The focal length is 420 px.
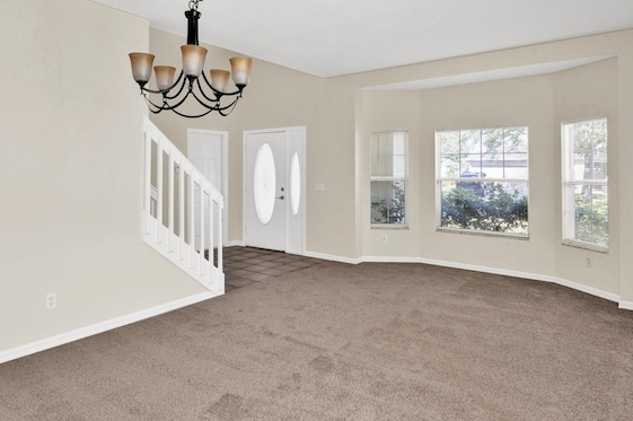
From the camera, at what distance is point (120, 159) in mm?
3527

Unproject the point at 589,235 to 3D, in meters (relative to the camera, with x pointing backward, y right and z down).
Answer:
(-4.43, 2.97, 0.27)

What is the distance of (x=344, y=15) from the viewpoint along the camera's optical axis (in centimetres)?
351

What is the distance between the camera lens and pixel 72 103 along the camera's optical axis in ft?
10.6

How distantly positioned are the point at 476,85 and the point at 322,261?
3135 mm

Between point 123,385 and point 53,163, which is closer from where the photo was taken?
point 123,385

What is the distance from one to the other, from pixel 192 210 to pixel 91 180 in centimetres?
103

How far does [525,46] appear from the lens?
4.37m

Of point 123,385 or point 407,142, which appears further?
point 407,142

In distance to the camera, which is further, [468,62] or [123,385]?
[468,62]

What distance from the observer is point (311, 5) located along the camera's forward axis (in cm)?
330

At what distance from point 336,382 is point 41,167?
2527mm

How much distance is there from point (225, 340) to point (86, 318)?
1119 mm

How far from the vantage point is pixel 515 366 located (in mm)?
2682

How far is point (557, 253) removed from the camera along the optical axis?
4.78 metres

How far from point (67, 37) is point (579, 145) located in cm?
498

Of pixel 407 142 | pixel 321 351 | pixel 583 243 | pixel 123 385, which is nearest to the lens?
pixel 123 385

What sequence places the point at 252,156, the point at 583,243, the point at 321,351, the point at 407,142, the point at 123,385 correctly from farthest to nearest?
1. the point at 252,156
2. the point at 407,142
3. the point at 583,243
4. the point at 321,351
5. the point at 123,385

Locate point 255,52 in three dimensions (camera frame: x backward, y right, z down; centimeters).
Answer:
(-457, -65, -171)

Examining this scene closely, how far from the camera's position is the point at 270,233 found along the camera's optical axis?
272 inches

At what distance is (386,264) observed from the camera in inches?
228

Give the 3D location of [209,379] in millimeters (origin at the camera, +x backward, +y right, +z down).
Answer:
(-2567, -651, 1032)

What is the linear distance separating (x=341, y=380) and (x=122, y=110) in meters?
2.74
